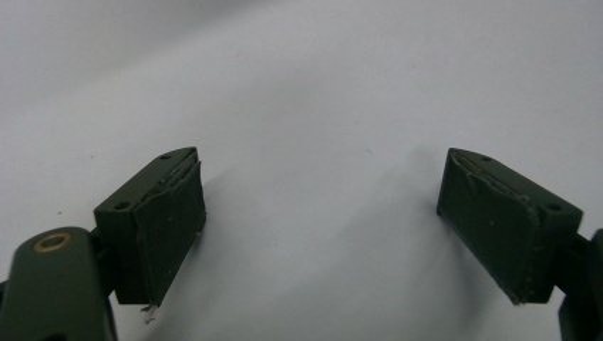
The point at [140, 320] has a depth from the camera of 87 millimeters.
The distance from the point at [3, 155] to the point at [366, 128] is 128 millimeters.
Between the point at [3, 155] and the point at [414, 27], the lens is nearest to the point at [3, 155].
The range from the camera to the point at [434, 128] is 119 millimeters.
